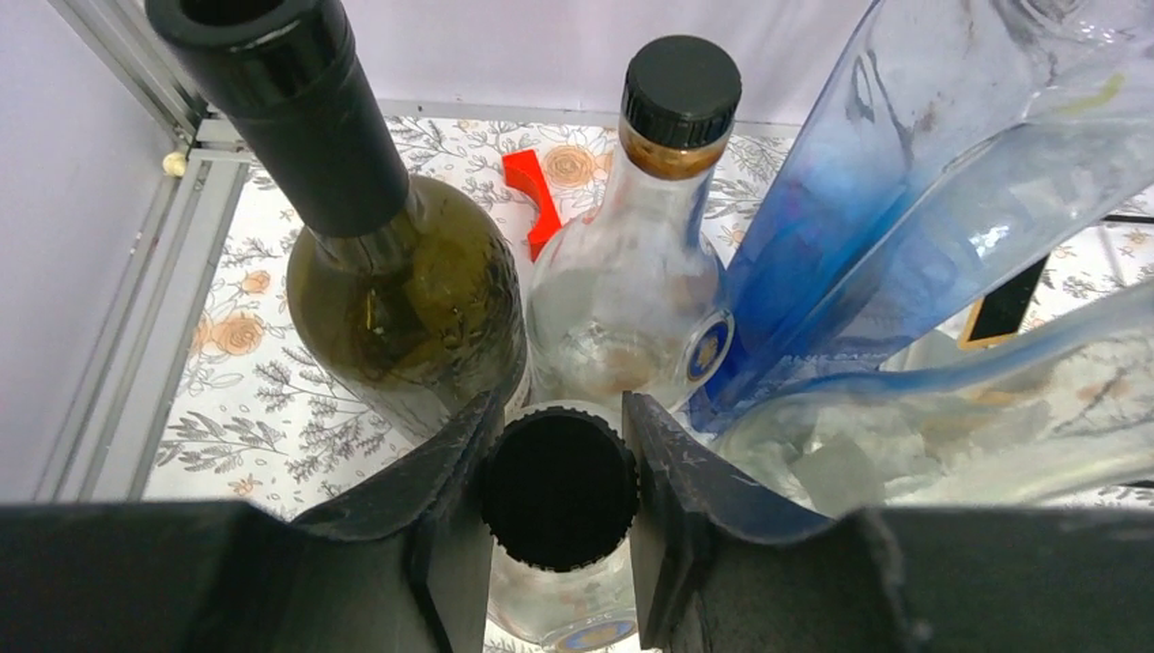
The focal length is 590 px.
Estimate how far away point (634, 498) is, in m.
0.10
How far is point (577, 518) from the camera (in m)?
0.10
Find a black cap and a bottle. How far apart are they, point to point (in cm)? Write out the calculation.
Black cap: at (683, 75), depth ≈ 14.1 cm
Bottle: at (402, 272), depth ≈ 16.6 cm
Gap across the image ≈ 8.8 cm
Depth gap = 16.6 - 14.1 = 2.5 cm
Total distance = √(gap across the image² + depth gap²) = √(8.8² + 2.5²) = 9.1 cm
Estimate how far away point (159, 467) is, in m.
0.35
